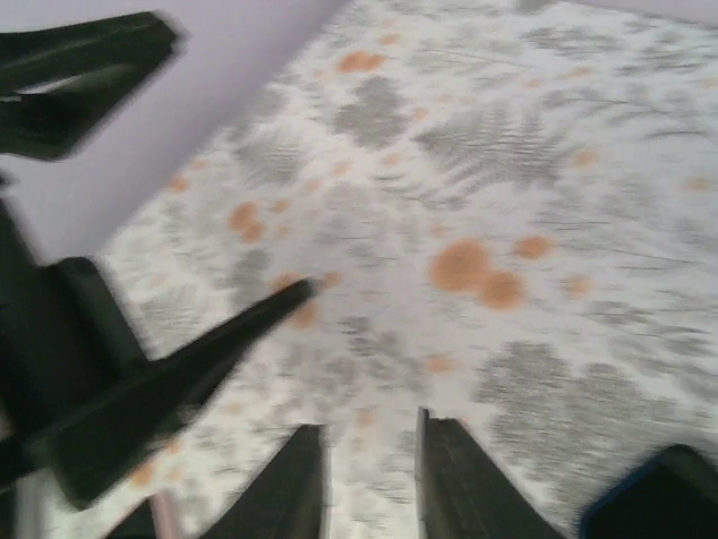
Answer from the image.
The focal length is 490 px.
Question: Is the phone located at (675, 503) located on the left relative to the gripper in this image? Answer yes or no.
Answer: no

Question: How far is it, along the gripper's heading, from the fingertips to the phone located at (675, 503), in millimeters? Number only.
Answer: 92

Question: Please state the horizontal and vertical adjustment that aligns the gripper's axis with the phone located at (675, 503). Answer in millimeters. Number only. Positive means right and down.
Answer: (139, 124)

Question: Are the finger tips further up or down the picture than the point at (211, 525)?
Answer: up

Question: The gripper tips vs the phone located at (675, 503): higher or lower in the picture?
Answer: higher

